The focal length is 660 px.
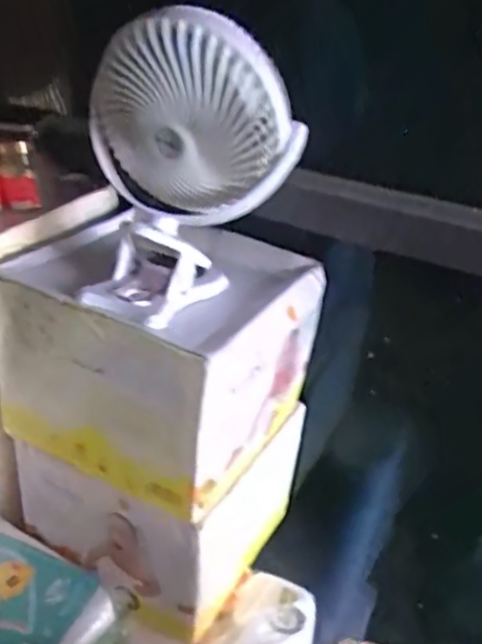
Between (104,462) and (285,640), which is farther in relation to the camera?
(285,640)

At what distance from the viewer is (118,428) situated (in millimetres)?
626

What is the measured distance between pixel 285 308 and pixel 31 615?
417 millimetres

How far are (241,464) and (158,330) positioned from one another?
19.4 centimetres

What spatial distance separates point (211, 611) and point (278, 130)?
1.714 ft

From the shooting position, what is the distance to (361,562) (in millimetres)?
1136

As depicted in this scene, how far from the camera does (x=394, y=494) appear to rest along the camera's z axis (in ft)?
3.561

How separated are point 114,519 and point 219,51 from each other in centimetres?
45.6

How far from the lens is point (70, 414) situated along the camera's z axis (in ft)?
2.113

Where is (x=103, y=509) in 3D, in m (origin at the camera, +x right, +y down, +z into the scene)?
(-0.147, 0.200, 0.688)

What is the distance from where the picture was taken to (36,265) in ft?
2.124

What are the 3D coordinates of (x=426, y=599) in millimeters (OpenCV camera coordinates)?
(344, 515, 1197)

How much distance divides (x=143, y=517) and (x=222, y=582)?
16.7 cm

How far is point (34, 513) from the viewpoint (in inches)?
29.73

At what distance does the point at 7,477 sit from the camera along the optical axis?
2.592ft

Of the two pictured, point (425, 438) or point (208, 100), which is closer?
point (208, 100)

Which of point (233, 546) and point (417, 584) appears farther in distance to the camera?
point (417, 584)

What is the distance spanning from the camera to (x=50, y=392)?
638mm

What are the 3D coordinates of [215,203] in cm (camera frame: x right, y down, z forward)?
(-2.3, -10.5, 59.3)

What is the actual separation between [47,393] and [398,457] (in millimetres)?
626

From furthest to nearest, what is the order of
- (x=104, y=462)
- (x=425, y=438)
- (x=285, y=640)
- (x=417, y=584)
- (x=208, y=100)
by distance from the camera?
(x=417, y=584) > (x=425, y=438) > (x=285, y=640) > (x=104, y=462) > (x=208, y=100)

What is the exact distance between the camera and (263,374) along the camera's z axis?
634mm

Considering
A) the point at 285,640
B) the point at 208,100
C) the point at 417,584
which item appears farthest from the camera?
the point at 417,584
